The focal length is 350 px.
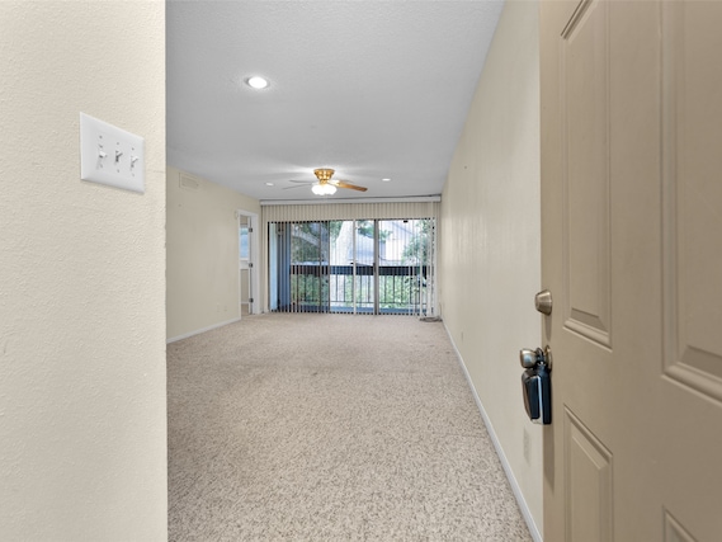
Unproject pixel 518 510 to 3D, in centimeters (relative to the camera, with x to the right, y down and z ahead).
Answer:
(68, 104, 154)

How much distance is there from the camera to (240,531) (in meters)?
1.40

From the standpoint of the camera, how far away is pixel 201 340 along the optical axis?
4.78m

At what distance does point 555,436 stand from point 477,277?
6.29ft

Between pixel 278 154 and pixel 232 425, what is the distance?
120 inches

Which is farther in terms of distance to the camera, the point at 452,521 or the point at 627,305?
the point at 452,521

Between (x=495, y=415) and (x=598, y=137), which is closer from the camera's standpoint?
(x=598, y=137)

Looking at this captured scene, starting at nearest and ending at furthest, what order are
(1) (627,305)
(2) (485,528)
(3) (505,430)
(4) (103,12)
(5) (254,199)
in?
(1) (627,305) < (4) (103,12) < (2) (485,528) < (3) (505,430) < (5) (254,199)

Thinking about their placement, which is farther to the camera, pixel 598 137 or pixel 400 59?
pixel 400 59

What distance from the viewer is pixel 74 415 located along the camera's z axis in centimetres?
65

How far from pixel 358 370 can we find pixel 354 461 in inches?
64.8

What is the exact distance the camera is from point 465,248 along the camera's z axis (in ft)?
10.8

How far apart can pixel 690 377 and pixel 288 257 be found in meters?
7.49

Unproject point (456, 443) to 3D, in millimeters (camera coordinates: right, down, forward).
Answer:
(560, 1023, 2094)

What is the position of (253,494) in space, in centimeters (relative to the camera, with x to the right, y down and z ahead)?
(-51, 104, 162)

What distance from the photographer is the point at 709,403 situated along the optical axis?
0.36 m

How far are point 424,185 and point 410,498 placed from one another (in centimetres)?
517

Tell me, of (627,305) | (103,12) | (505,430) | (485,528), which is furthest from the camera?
(505,430)

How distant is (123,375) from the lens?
747 millimetres

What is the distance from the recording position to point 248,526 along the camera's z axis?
1.42 meters

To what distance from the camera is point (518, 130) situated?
5.00 ft

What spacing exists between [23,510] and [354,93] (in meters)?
2.77

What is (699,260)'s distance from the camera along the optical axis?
374 mm
